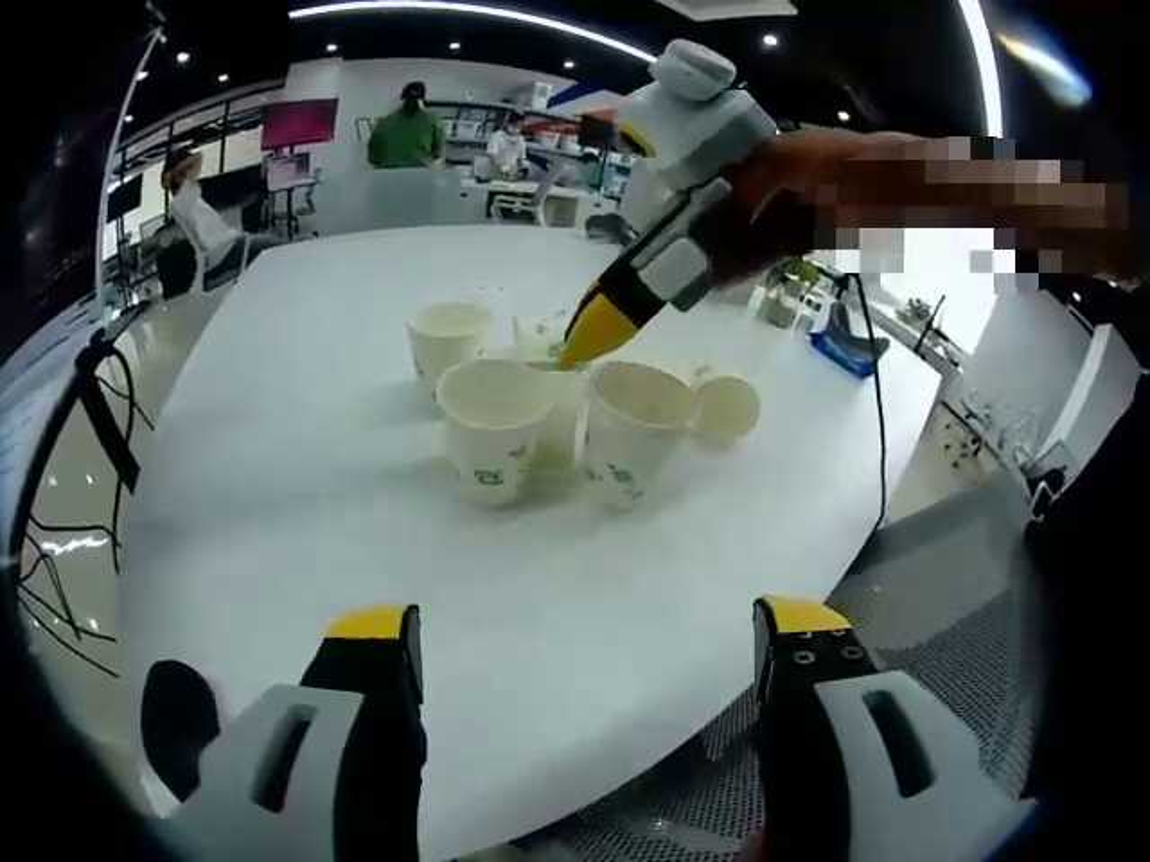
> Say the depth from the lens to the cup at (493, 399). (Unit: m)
It's 0.244 m away.
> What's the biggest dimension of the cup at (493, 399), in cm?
Roughly 9.8 cm at its longest.
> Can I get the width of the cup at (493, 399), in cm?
5.5 cm
